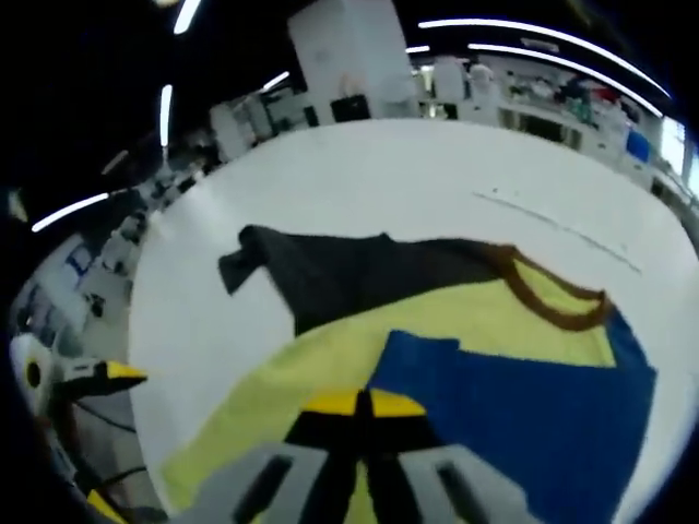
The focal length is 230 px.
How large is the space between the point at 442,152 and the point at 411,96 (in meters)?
2.144

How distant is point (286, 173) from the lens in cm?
55.4

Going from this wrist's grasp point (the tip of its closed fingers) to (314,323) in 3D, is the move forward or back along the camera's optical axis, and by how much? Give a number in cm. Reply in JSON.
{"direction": "forward", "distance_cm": 6.9}

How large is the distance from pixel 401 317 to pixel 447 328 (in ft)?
0.126

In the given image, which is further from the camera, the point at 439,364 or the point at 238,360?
the point at 238,360

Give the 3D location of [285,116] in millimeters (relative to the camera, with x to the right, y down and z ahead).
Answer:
(-1737, -3985, 4168)

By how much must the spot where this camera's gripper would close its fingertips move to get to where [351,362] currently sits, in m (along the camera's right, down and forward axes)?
(-0.017, 0.004, 0.038)

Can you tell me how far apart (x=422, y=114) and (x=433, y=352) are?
2.848m

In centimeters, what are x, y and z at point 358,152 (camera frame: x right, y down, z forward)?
(0.0, -34.7, 53.3)

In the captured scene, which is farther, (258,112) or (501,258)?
(258,112)

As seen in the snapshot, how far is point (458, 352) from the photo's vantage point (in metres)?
0.150

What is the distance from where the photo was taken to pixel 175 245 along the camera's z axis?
46.3 cm

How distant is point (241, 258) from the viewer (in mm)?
292

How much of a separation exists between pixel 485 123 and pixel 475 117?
0.345 ft

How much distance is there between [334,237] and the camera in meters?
0.280

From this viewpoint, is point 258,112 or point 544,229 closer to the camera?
point 544,229

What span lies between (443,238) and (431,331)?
11.1 cm

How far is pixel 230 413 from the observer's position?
153 mm

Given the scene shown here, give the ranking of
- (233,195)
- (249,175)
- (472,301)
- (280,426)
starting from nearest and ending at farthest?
(280,426), (472,301), (233,195), (249,175)

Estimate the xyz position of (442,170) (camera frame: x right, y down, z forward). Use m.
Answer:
(0.154, -0.207, 0.362)

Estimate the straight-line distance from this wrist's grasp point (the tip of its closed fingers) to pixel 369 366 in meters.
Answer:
0.033

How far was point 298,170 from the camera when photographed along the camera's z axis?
0.541m

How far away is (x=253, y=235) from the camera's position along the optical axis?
0.275 meters

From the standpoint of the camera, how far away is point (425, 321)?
0.174m

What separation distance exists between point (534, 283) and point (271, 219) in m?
0.392

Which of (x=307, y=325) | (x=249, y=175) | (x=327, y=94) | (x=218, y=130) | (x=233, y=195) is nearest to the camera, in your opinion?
(x=307, y=325)

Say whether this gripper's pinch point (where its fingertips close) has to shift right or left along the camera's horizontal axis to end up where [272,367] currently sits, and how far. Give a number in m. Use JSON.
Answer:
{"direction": "left", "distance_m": 0.085}
